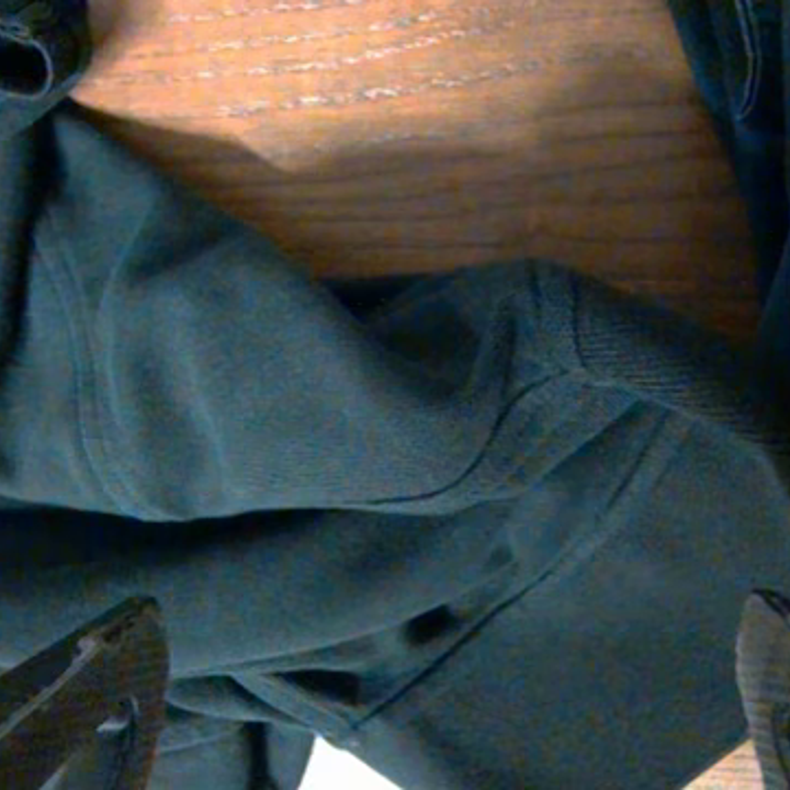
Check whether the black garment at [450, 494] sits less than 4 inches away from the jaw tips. Yep.
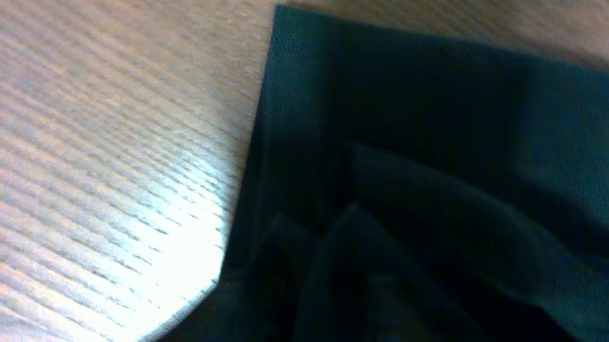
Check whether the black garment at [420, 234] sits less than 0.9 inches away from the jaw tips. Nope.
